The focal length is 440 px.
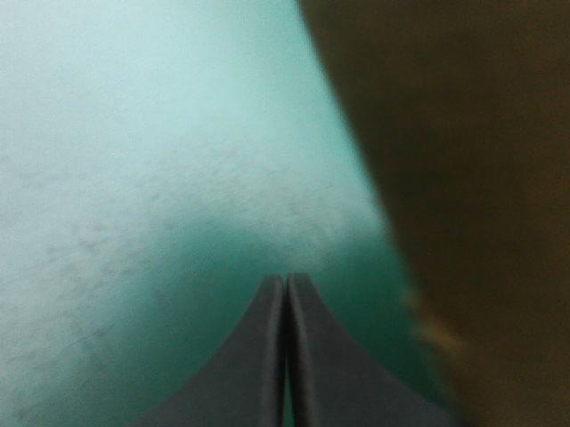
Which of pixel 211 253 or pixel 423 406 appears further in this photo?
pixel 211 253

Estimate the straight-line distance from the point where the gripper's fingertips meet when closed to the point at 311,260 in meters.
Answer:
0.27

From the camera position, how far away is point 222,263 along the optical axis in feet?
1.11

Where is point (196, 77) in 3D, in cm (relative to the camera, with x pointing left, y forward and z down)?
(8.2, 42.8, -11.1)

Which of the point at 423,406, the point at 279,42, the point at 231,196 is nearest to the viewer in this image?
the point at 423,406

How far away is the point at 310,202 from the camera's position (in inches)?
16.60

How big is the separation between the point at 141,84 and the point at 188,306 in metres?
0.20

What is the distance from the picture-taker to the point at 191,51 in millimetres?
443

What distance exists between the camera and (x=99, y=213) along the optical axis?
31.3 cm

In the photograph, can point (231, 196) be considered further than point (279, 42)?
No

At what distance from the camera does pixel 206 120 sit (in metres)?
0.41

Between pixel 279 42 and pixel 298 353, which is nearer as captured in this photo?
pixel 298 353

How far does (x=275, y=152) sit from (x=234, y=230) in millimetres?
105

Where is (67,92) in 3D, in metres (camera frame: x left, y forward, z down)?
(0.167, 0.347, -0.077)

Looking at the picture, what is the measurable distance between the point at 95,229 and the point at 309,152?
0.23 metres

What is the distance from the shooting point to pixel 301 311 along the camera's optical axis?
0.308ft

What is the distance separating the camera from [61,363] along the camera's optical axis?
25.5 centimetres

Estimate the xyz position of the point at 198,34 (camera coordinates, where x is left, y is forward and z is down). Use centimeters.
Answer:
(8.7, 46.1, -16.4)

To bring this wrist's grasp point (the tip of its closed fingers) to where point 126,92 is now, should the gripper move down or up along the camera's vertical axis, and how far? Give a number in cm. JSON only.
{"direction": "up", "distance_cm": 11.6}

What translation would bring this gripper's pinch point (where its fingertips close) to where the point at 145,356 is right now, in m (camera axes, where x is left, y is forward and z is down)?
(0.087, 0.158, 0.072)

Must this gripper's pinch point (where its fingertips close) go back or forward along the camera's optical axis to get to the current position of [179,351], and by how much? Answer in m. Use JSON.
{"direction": "forward", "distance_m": 0.170}

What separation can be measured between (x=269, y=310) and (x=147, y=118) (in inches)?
12.38

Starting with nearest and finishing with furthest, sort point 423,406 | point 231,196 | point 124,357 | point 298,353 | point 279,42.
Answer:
point 423,406
point 298,353
point 124,357
point 231,196
point 279,42

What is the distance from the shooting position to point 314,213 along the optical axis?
1.368 feet

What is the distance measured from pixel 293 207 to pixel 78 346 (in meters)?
0.21

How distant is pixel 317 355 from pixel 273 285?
3.1 centimetres

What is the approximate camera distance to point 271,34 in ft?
1.75
